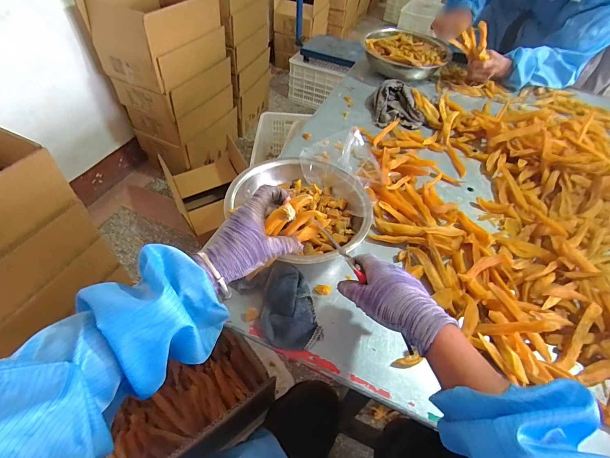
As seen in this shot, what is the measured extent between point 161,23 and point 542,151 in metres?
1.323

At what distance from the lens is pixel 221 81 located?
1607mm

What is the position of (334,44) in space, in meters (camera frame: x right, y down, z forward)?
(0.197, -1.224, 2.132)

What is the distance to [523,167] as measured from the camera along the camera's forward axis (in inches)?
29.27

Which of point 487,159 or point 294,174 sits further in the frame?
point 487,159

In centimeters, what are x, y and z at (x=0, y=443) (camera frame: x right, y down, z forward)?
(-21.2, 14.9, 22.3)

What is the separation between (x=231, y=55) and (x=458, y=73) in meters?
1.145

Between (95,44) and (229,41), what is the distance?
0.606 metres

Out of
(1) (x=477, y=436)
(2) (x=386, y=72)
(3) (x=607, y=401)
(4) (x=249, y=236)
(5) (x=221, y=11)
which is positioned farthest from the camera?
(5) (x=221, y=11)

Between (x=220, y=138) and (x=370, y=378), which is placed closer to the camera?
(x=370, y=378)

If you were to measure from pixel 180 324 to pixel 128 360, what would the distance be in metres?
0.060

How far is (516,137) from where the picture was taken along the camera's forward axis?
2.524 ft

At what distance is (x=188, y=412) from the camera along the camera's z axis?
717 millimetres

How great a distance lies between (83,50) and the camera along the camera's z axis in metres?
1.358

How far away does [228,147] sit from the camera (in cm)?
185.4

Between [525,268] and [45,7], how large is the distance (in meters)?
1.819

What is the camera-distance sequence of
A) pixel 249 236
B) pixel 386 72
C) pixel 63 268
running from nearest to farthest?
pixel 249 236 → pixel 63 268 → pixel 386 72

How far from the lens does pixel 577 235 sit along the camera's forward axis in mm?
619

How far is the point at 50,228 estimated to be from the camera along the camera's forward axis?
69.4 cm

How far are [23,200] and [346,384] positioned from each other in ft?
2.230

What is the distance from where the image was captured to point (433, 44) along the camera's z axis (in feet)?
3.549

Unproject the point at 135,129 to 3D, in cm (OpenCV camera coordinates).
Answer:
(-86.4, -50.7, 164.0)

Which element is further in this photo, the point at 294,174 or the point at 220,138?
the point at 220,138
